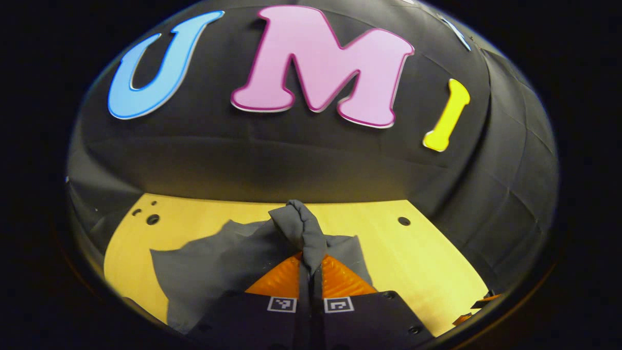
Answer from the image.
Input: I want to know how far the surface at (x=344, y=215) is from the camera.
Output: 50.4 centimeters, roughly.
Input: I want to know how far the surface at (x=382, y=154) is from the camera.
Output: 42.8 centimeters, roughly.
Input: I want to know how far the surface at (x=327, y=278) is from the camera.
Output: 9.1 centimeters, roughly.
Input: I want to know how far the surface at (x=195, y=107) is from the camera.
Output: 25.0 centimeters, roughly.
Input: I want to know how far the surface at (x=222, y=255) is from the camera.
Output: 28.6 centimeters, roughly.
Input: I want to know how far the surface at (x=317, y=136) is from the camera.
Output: 35.9 centimeters, roughly.
